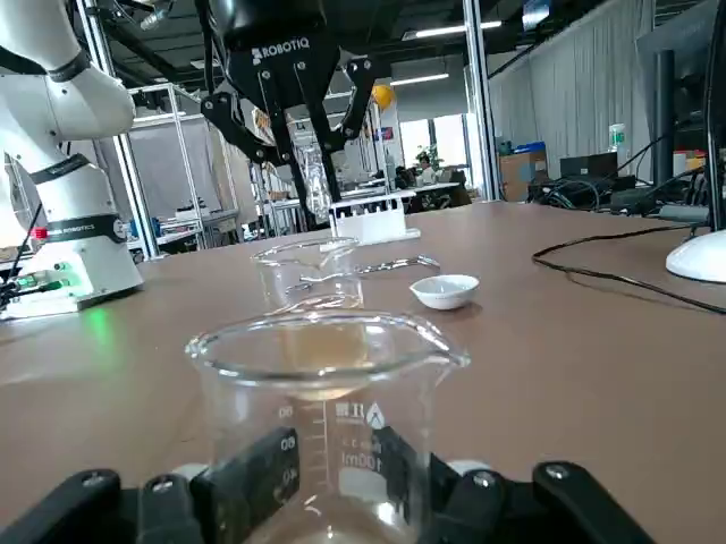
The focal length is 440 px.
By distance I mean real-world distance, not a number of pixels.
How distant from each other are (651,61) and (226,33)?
3.913ft

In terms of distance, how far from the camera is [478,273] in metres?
0.570

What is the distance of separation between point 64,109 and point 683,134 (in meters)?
1.305

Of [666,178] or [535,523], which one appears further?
[666,178]

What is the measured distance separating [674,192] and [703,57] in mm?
291

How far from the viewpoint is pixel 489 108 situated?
141.0cm

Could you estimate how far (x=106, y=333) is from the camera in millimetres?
563

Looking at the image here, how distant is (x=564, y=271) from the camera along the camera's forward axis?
0.514 m

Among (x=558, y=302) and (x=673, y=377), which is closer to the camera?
(x=673, y=377)

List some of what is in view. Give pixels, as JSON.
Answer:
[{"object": "clear beaker", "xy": [330, 387]}]

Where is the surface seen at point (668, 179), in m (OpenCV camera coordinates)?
(0.714, -0.222, 1.023)

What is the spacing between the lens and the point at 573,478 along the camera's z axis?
9.5 cm

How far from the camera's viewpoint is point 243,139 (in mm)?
344

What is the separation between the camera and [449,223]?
1.086m

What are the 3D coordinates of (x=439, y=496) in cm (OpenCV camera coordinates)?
(1.7, 4.9, 9.6)

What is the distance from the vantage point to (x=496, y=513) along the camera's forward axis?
0.092 m

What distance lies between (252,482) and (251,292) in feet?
1.922

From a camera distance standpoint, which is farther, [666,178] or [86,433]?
[666,178]
